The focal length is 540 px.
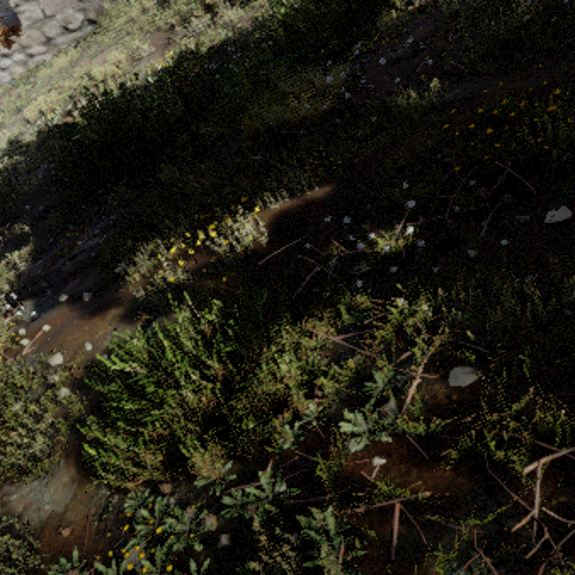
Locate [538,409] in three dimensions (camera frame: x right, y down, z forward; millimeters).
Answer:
(1031, 519, 2303)

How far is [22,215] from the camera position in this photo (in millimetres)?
7702

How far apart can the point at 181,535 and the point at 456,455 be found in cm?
138

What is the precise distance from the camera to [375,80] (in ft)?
16.6

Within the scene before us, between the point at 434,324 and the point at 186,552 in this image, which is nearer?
the point at 186,552

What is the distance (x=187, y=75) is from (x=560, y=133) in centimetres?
561

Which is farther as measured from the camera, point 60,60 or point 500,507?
point 60,60

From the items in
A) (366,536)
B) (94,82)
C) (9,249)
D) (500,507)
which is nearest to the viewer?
(500,507)

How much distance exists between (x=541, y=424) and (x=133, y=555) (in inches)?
77.4

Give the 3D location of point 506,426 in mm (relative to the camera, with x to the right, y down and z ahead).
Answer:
(907, 595, 2309)

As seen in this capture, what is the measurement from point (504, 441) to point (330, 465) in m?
0.73

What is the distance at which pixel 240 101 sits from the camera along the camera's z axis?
5743 mm

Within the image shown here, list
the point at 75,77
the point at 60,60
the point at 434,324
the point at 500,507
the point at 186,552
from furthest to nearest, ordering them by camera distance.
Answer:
1. the point at 60,60
2. the point at 75,77
3. the point at 434,324
4. the point at 186,552
5. the point at 500,507

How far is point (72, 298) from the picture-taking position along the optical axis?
474 cm

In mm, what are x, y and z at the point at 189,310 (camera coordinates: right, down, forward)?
(-665, 171, 3596)

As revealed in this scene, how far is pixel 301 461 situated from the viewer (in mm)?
2601

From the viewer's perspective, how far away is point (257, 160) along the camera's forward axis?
4.92 meters

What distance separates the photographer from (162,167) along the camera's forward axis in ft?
20.8

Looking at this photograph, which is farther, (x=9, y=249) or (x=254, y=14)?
(x=254, y=14)

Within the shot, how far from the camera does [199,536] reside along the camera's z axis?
253 centimetres

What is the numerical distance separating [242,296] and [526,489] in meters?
1.99

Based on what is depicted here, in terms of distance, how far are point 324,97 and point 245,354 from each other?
123 inches

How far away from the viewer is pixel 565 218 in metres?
2.94
